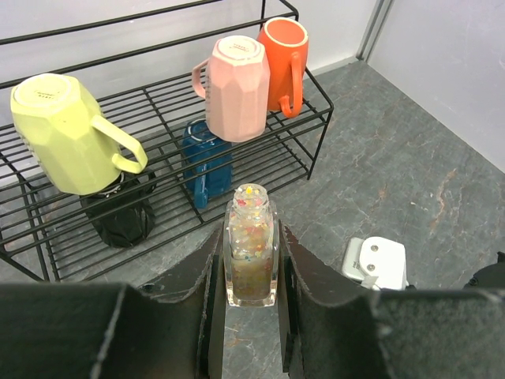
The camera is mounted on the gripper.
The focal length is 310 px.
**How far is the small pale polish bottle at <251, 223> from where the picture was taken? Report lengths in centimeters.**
11.6 centimeters

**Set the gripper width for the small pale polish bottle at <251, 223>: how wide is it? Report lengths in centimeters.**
2.1 centimeters

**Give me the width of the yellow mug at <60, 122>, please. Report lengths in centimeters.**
7.8 centimeters

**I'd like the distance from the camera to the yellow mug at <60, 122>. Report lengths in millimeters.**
282 millimeters

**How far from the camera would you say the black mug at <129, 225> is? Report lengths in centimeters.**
42.7 centimeters

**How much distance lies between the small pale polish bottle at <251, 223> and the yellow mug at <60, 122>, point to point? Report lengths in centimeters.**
25.5 centimeters

